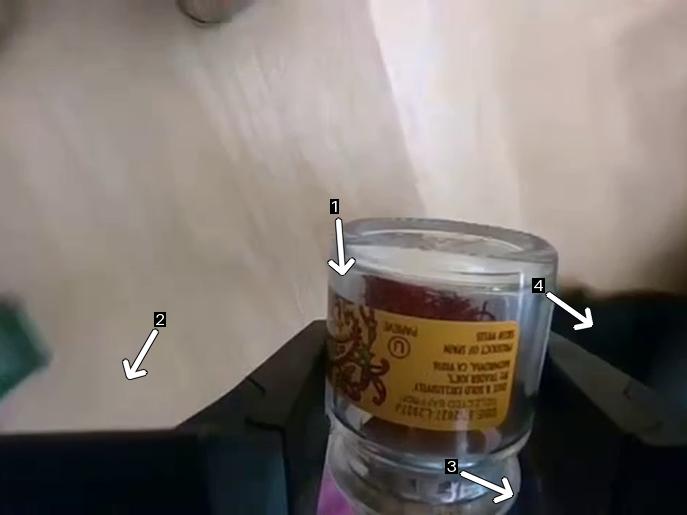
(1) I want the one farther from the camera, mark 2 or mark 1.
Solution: mark 2
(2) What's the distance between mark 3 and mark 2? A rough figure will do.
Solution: roughly 16cm
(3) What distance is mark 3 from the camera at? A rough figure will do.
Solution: roughly 8cm
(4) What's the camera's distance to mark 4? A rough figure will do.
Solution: roughly 20cm
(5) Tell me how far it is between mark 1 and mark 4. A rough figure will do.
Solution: roughly 17cm
